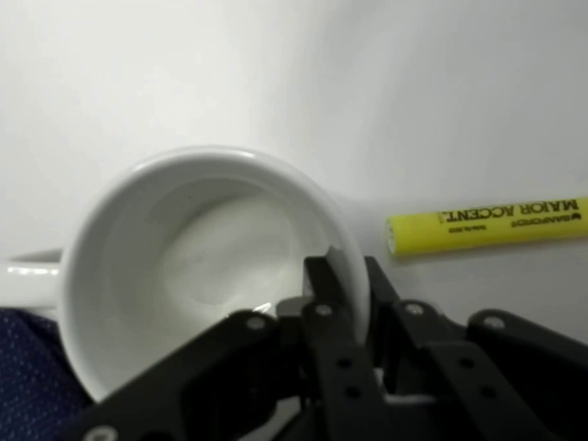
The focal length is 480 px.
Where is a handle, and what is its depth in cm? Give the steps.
Location: (19, 282)
Edges: (19, 308), (21, 262)
Span in pixels = √((21 - 19)² + (308 - 262)²) = 46 px
Actual span ≈ 1.5 cm
Distance from the camera = focal length × actual span / span in pixels = 480 × 1.5 / 46 = 15.7 cm
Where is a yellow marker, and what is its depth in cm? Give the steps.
Location: (476, 227)
Edges: (525, 202), (529, 240)
Span in pixels = √((529 - 525)² + (240 - 202)²) = 38 px
Actual span ≈ 1.6 cm
Distance from the camera = focal length × actual span / span in pixels = 480 × 1.6 / 38 = 20.2 cm
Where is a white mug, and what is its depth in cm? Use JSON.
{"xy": [196, 236], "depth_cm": 21.6}
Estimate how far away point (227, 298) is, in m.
0.222
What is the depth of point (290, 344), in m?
0.121
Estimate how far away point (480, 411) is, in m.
0.083
